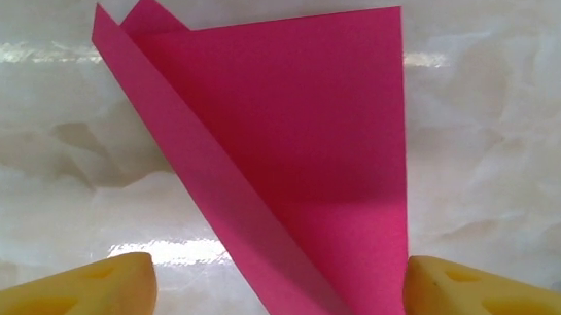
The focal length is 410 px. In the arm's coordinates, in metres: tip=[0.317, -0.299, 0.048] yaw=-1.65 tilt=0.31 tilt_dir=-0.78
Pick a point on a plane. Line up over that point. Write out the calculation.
Plane: pixel (294, 144)
Where the gripper would land: (262, 223)
Gap right in the image ≈ 0.010 m
Gap up in the image ≈ 0.023 m
Image right, in the arm's axes = (cos(yaw), sin(yaw)) = (cos(-1.65), sin(-1.65)) = (-0.079, -0.997)
Image up, in the arm's axes = (-sin(yaw), cos(yaw)) = (0.997, -0.079)
Move = gap right × image right + gap up × image up = 0.010 × (-0.079, -0.997) + 0.023 × (0.997, -0.079) = (0.022, -0.012) m
New position = tip + move = (0.317, -0.299) + (0.022, -0.012) = (0.339, -0.311) m
Distance to move = √(0.022² + (-0.012)²) = 0.025 m
Lined up already (within 0.02 m)? 0.025 ≥ 0.02, so no
